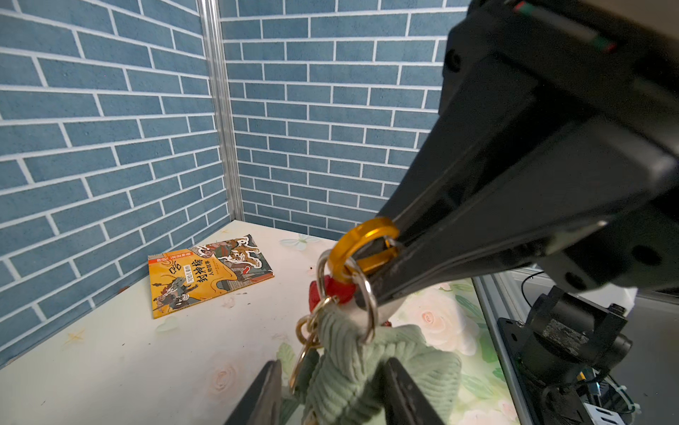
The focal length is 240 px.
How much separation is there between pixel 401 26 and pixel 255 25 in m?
0.35

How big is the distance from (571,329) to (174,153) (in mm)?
792

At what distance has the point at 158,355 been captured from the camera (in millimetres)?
364

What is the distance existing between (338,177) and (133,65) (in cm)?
48.0

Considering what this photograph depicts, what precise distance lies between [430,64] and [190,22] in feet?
1.84

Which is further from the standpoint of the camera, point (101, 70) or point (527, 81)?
point (101, 70)

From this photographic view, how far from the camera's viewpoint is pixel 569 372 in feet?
1.06

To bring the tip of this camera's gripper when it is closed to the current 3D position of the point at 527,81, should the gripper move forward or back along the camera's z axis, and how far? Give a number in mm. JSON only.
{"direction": "back", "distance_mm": 30}

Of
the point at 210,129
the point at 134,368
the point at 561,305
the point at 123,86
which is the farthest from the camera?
the point at 210,129

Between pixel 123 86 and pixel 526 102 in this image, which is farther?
pixel 123 86

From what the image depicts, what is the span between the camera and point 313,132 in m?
0.64

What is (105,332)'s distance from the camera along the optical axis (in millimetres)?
392

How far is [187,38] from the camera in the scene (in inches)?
21.93

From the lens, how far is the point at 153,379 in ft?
1.10

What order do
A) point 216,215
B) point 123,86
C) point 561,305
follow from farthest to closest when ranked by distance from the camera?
point 216,215, point 123,86, point 561,305

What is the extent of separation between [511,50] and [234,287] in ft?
1.70

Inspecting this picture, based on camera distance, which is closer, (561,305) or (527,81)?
(527,81)

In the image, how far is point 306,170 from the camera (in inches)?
27.02

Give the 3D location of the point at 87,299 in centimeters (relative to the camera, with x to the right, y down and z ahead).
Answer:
(-46.2, 12.5, 44.9)

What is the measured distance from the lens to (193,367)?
0.35m

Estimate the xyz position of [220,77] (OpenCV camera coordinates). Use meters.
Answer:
(-0.299, -0.376, 0.637)

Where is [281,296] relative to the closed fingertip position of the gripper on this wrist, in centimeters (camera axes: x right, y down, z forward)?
(-10.3, 8.0, 38.9)

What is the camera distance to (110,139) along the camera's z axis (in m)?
0.45

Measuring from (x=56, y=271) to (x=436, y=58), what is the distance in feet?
2.63

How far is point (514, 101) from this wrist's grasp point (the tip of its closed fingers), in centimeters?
10.2

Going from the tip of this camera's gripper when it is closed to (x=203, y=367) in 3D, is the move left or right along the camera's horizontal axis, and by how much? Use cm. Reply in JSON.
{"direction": "left", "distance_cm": 19.0}

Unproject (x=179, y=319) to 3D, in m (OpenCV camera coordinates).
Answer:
(-0.270, 0.152, 0.422)
